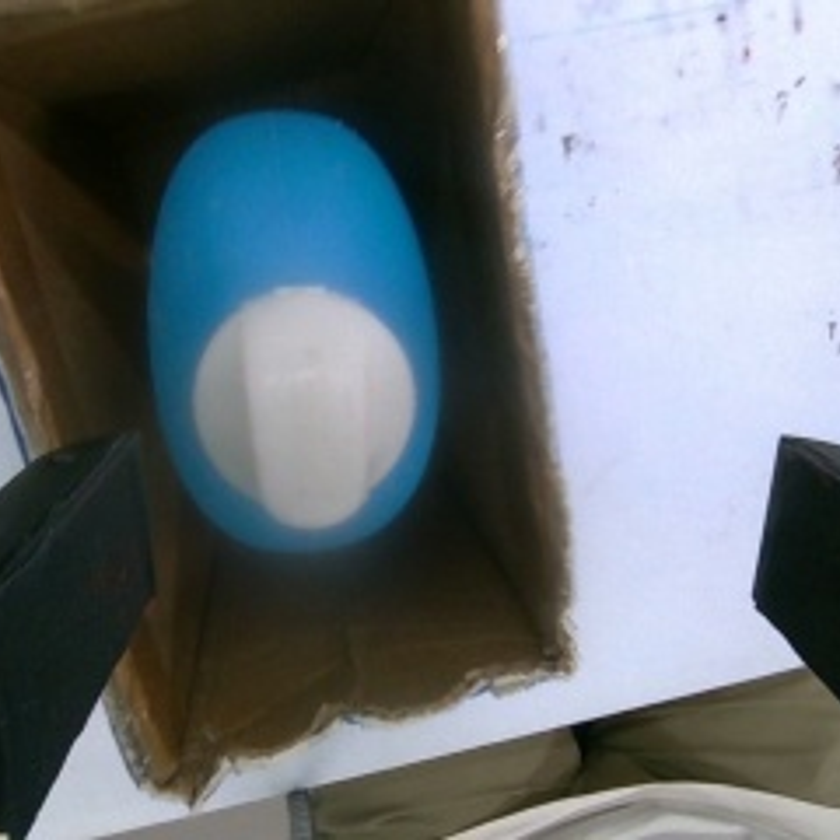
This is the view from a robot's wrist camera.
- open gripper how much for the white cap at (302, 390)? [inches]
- Around 1.3 inches, I'd say.
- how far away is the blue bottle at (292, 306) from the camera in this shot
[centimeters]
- It's about 11.5 centimeters away.
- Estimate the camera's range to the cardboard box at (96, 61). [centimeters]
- 16.8 centimeters or so.
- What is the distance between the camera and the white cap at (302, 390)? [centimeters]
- Looks like 11.0 centimeters.
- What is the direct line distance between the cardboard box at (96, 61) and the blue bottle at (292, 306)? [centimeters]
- Looks like 9.6 centimeters.
